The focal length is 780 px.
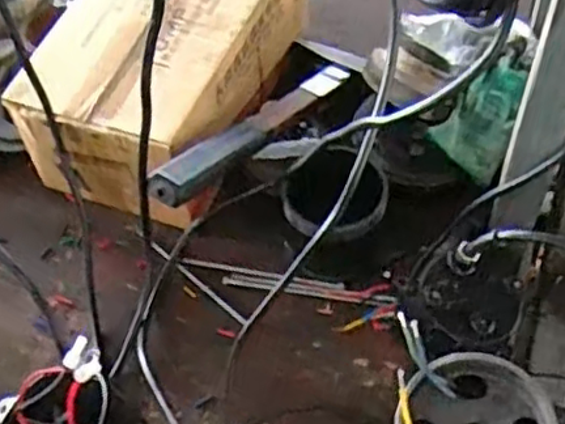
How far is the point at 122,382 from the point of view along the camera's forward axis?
0.668 metres

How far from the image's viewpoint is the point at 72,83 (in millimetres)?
715

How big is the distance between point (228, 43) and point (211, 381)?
30.8cm

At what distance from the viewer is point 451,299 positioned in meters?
0.625

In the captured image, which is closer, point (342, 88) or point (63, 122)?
point (63, 122)

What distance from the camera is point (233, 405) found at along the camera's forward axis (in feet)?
2.154

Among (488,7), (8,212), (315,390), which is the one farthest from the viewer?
(8,212)

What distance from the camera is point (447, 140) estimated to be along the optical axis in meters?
0.711

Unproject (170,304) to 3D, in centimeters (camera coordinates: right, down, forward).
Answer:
(-10.3, 8.5, 71.6)

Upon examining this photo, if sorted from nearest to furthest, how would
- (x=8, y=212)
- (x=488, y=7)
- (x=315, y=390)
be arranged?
(x=488, y=7) < (x=315, y=390) < (x=8, y=212)

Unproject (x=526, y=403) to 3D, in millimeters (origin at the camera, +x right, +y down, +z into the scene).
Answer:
(146, 115, 470)

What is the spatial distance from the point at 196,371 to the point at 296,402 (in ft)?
0.299

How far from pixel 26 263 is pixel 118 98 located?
0.643ft

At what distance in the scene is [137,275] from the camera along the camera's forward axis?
758 millimetres

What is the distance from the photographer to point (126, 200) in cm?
74.2

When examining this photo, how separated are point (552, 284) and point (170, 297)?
34.4cm

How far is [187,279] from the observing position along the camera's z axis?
0.725 meters

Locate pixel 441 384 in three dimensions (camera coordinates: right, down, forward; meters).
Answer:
(0.094, 0.101, 0.461)

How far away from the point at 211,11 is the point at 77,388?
15.81 inches

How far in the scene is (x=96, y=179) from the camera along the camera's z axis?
0.730m

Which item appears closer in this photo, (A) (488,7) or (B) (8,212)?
(A) (488,7)

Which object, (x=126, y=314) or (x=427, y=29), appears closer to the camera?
(x=126, y=314)

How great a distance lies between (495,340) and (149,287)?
1.002 ft
